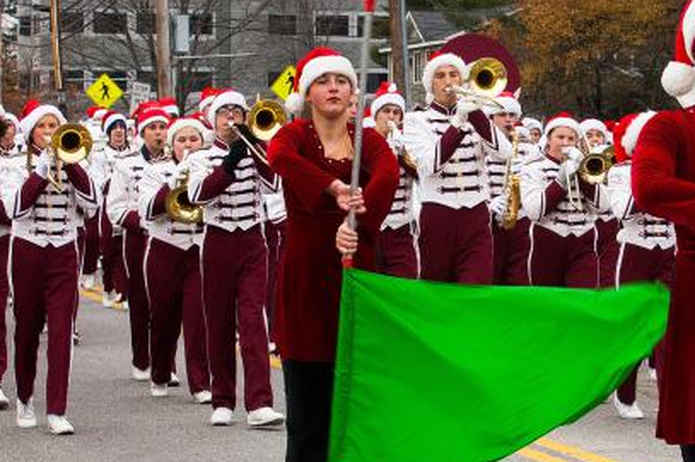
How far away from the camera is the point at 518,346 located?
310 inches

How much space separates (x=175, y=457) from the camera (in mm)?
12746

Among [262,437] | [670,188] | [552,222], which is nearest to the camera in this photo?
[670,188]

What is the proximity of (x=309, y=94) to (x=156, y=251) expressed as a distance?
6.67m

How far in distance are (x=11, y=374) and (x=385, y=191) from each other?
9280 millimetres

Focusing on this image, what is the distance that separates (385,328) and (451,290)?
0.41 metres

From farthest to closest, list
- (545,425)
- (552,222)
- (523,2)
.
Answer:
(523,2), (552,222), (545,425)

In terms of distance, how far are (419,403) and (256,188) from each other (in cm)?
660

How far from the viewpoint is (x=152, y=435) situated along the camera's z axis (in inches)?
546

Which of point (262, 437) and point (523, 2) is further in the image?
point (523, 2)

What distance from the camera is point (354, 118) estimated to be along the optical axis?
995 cm

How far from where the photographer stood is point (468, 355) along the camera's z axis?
8180 millimetres

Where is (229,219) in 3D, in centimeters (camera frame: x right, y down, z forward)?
(-82, -8, 1476)

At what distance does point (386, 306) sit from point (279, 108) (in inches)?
229

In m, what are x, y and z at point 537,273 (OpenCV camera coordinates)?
(1.49, 0.34, 16.45)

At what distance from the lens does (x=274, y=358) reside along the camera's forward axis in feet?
63.6

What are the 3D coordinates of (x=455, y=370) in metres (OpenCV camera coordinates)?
(0.42, 0.55, 8.24)

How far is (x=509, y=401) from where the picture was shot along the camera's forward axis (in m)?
7.85

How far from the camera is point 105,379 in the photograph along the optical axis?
17605mm

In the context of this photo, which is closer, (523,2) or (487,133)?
(487,133)

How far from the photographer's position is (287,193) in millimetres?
9724

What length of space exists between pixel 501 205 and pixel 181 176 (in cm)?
282
